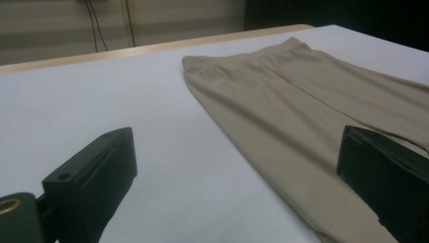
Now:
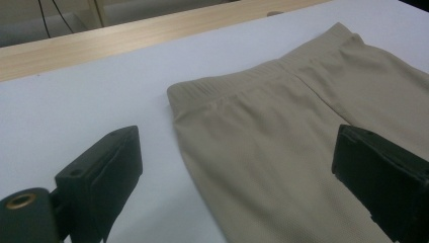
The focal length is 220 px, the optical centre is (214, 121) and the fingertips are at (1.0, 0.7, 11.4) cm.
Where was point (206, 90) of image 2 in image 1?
[202, 60]
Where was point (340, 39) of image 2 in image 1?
[292, 45]
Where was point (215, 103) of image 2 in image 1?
[206, 66]
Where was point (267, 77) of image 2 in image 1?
[238, 58]
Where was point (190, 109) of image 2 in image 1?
[193, 67]
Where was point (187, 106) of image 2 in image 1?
[191, 65]
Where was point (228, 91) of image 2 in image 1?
[214, 62]
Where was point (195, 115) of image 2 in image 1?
[195, 70]
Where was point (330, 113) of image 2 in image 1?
[274, 76]
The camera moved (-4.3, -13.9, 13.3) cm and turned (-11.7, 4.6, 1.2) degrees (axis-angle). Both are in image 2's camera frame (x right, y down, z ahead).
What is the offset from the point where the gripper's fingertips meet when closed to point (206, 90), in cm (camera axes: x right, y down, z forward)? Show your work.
In image 1: (202, 60)
Lens distortion: small
Corrected for the turn = (202, 60) rotated by (11.7, -4.6, -1.2) degrees = (180, 8)
Disparity in y = 8 - 90 = -82 px
Pixels from centre = 8 - 121 = -113 px
Depth = (focal length · move down - pixels from centre · move ahead) / disparity = (220 · (-13.9) - (-113) · 13.3) / (-82) = (-3058 - (-1502.9)) / (-82) = -1555.1 / (-82) = 19.0 cm
Right of the camera = (x - centre x) · depth / focal length = (206 - 214) · 19.0 / 220 = -0.7 cm
Down from the camera = (y - centre y) · depth / focal length = (90 - 121) · 19.0 / 220 = -2.7 cm
From the fingertips = (right, down, depth) - fingertips = (-0.7, -2.7, 19.0) - (1.0, 0.7, 11.4) = (-1.7, -3.4, 7.6) cm
Would closing now pinch that exact spot? no
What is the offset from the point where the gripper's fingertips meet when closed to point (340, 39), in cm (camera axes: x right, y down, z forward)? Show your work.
In image 1: (292, 45)
Lens distortion: small
Corrected for the turn = (292, 45) rotated by (11.7, -4.6, -1.2) degrees = (277, -9)
Disparity in x = 277 - 340 = -63 px
Pixels from centre = 277 - 214 = 63 px
Depth = (focal length · move right - pixels from centre · move ahead) / disparity = (220 · (-4.3) - 63 · 13.3) / (-63) = (-946 - 837.9) / (-63) = -1783.9 / (-63) = 28.3 cm
Right of the camera = (x - centre x) · depth / focal length = (340 - 214) · 28.3 / 220 = 16.2 cm
Down from the camera = (y - centre y) · depth / focal length = (39 - 121) · 28.3 / 220 = -10.5 cm
From the fingertips = (right, down, depth) - fingertips = (16.2, -10.5, 28.3) - (1.0, 0.7, 11.4) = (15.2, -11.2, 16.9) cm
Would closing now pinch that exact spot? no
